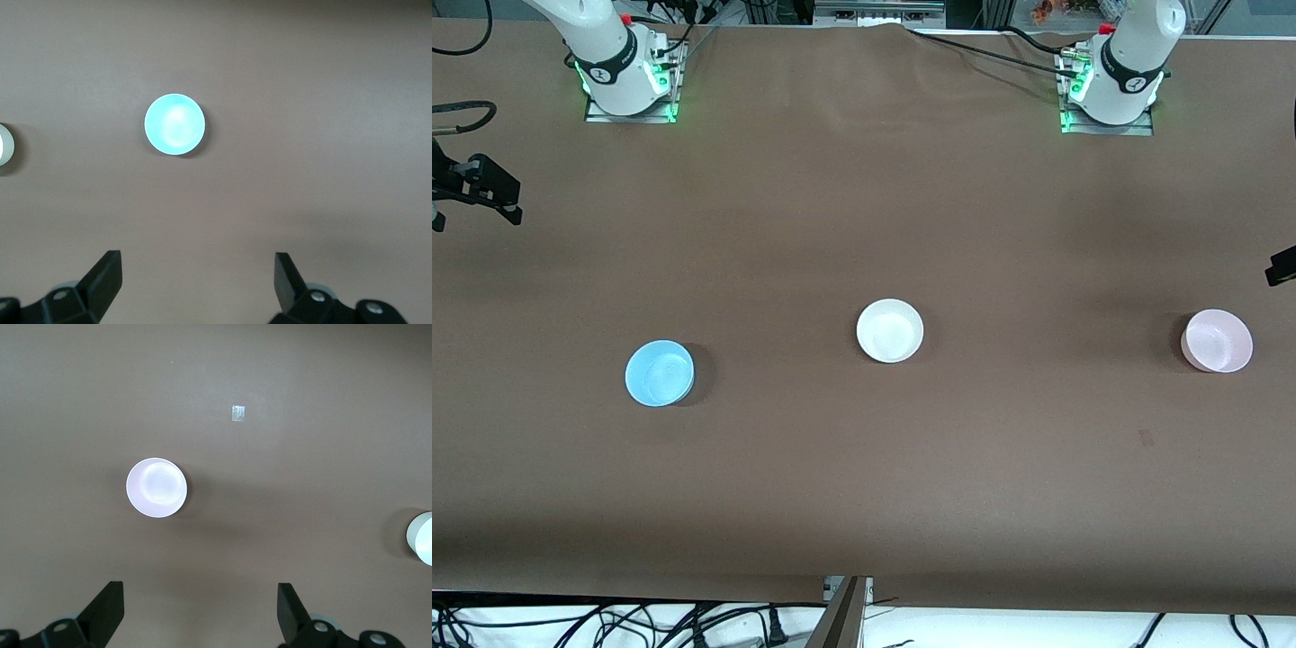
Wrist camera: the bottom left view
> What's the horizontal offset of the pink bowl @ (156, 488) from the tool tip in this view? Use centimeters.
left by 12.1 centimeters
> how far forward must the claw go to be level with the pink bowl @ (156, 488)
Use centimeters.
~39.7 centimeters
